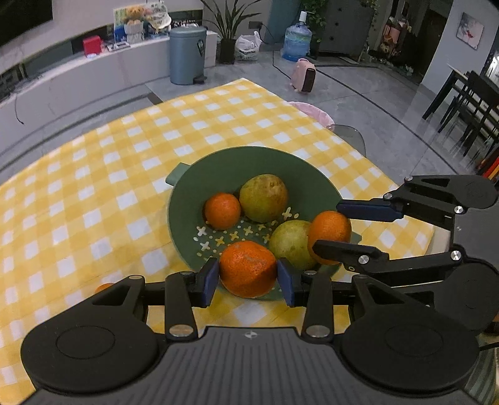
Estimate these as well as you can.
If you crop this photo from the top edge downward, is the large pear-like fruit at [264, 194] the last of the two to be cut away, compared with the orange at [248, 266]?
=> No.
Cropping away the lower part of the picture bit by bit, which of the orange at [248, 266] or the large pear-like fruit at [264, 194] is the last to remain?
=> The large pear-like fruit.
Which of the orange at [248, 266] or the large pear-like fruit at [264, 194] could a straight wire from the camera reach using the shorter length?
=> The orange.
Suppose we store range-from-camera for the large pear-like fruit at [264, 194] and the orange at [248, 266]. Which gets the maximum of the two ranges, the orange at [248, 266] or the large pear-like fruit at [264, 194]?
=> The large pear-like fruit.
